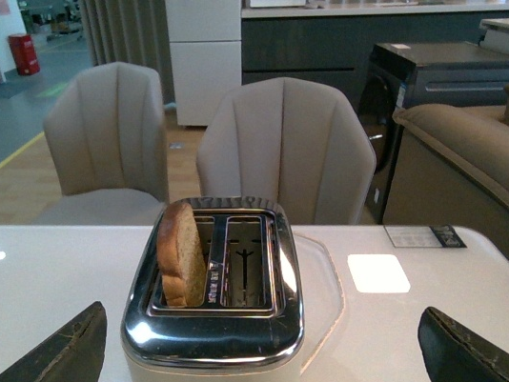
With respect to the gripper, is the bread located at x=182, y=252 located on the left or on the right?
left
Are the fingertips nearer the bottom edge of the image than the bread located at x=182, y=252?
yes
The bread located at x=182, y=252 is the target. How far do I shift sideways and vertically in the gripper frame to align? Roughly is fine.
5 centimeters to the left / 11 centimeters down
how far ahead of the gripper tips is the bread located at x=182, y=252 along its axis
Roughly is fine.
21 centimeters
